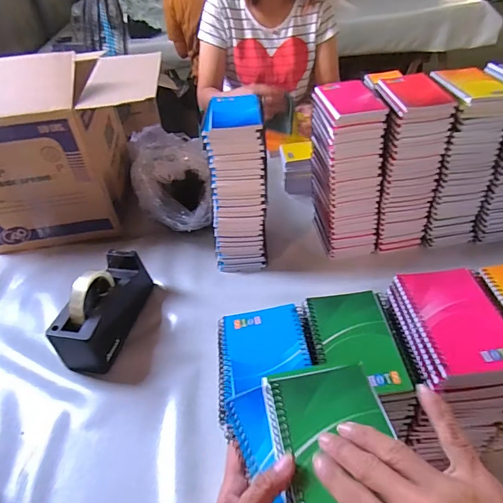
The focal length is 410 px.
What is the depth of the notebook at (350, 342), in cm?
43.9
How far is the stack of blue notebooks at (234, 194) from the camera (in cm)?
73.8
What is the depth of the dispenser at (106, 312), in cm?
68.4
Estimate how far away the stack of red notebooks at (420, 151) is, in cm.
74.7
